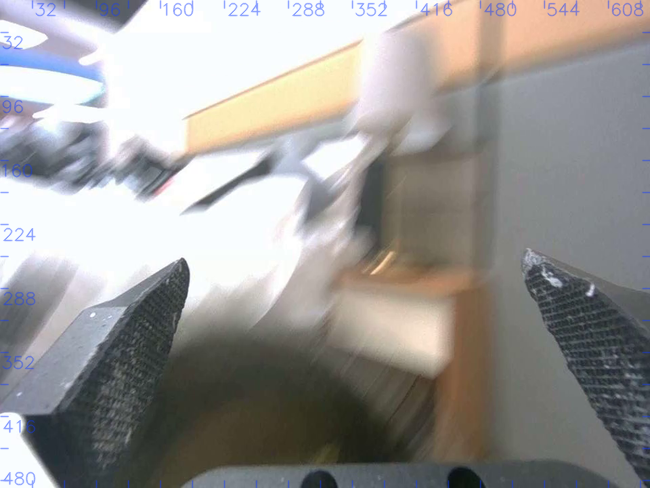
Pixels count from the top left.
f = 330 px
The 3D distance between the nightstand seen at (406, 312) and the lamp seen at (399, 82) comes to 0.463 m.
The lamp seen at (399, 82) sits 0.893 m from the camera.
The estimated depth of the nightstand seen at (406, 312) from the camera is 0.819 m.
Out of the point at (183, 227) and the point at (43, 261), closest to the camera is the point at (43, 261).
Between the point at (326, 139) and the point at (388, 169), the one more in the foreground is the point at (388, 169).
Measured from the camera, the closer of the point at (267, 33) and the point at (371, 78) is the point at (371, 78).
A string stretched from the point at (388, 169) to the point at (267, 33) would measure 0.892 m.
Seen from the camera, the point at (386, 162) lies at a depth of 1.136 m.
